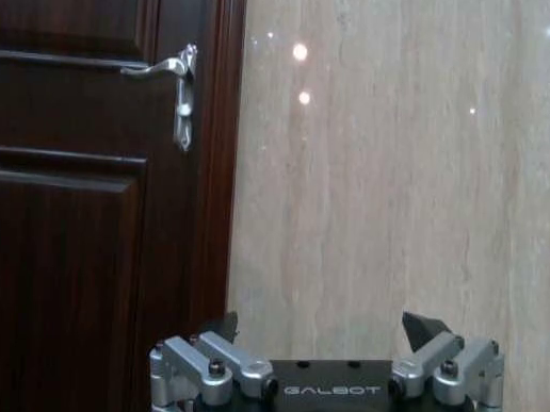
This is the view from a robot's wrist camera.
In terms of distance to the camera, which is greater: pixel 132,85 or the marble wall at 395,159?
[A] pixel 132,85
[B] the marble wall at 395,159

[A] pixel 132,85

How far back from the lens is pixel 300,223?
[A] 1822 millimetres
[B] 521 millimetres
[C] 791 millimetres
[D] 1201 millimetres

[B] 521 millimetres

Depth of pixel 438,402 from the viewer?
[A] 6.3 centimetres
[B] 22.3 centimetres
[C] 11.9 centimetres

[C] 11.9 centimetres

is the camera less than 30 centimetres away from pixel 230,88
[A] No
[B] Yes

[A] No

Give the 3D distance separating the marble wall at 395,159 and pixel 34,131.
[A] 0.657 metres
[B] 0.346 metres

[A] 0.657 metres

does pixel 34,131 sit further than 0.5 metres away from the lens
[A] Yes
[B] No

[A] Yes

